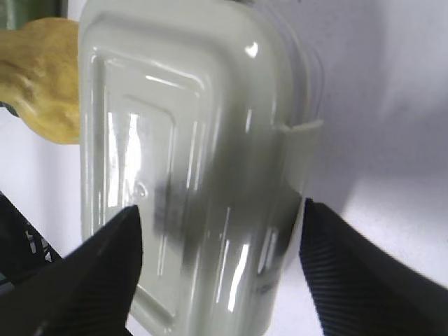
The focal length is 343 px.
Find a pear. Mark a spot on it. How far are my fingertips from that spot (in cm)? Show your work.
Where the fingertips would meet: pixel (222, 227), depth ≈ 12.1 cm
Pear: pixel (42, 78), depth ≈ 18.5 cm
Ahead = object depth − fingertip depth = 18.5 − 12.1 = 6.4 cm
Right of the fingertips ≈ -9.7 cm
Down from the fingertips ≈ -6.7 cm
Distance = √(ahead² + right² + down²) = √(6.4² + (-9.7)² + (-6.7)²) = 13.4 cm
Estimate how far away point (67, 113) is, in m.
0.19
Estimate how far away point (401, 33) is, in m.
0.12
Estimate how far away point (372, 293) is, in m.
0.07
